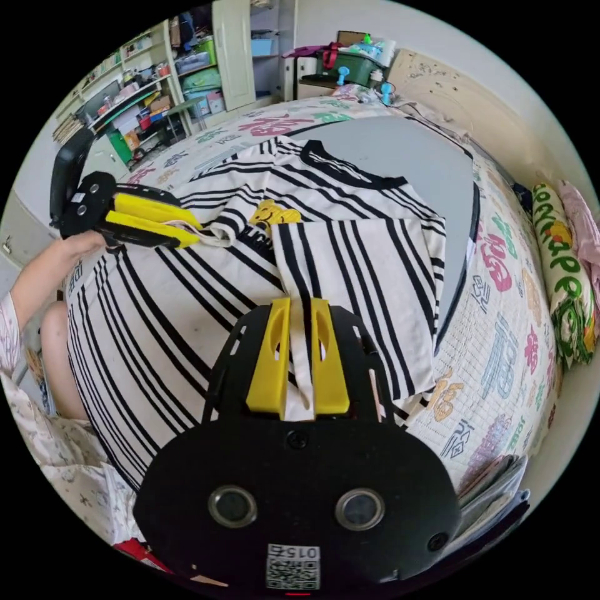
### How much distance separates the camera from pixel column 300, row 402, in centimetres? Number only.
19.3

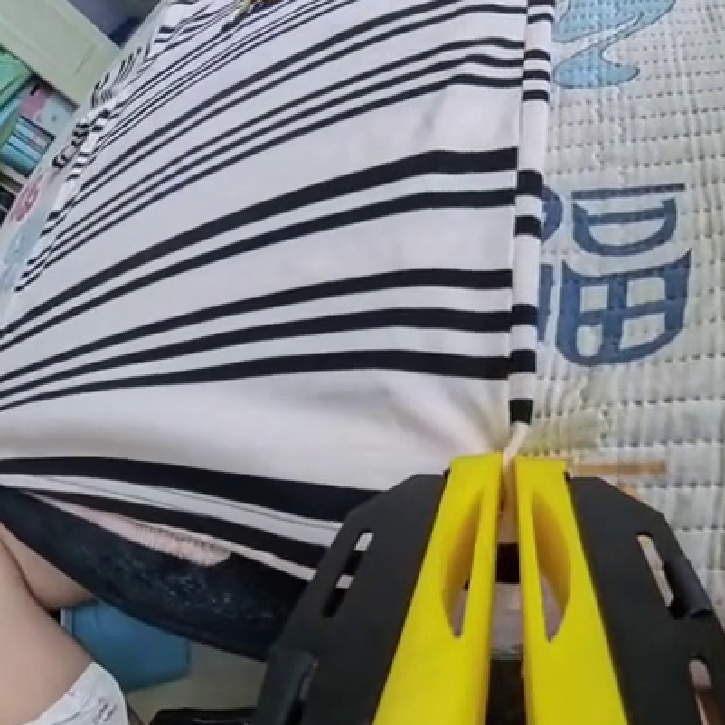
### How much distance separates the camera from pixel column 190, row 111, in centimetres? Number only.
52.6

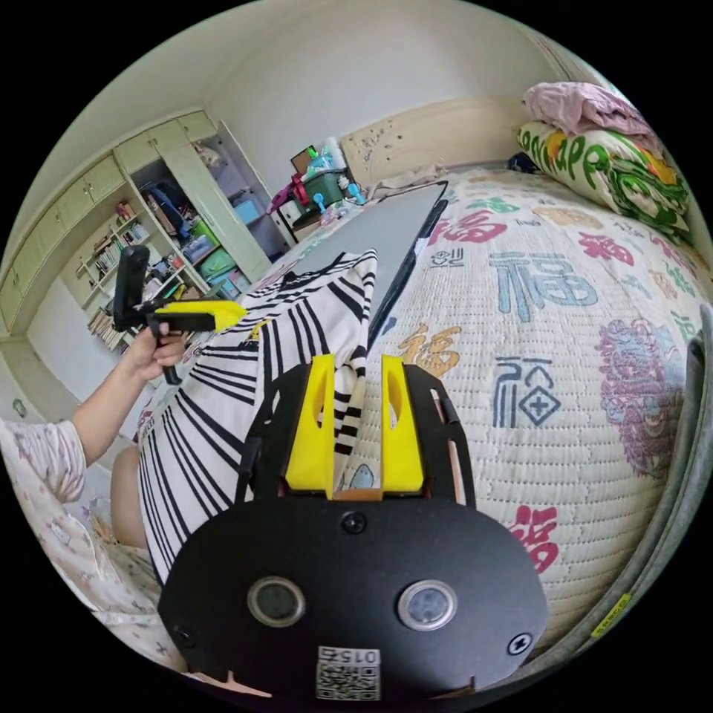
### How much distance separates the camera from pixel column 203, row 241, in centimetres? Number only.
221.3

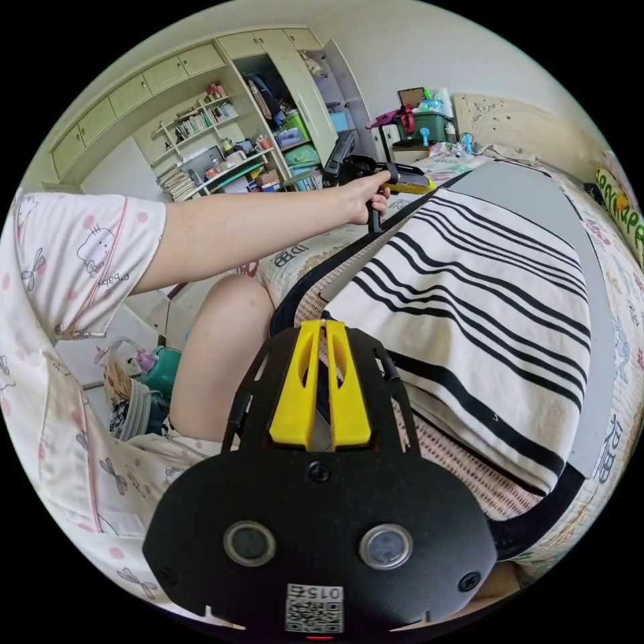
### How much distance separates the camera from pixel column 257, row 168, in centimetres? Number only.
211.9

